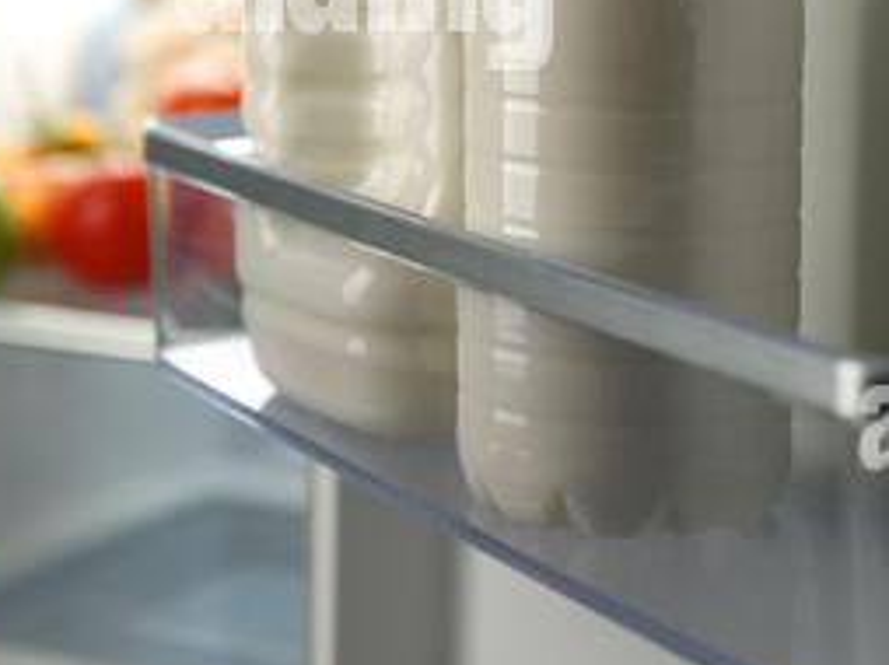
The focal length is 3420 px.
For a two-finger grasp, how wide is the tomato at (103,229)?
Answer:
0.06m.
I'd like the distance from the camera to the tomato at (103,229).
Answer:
1.60m.
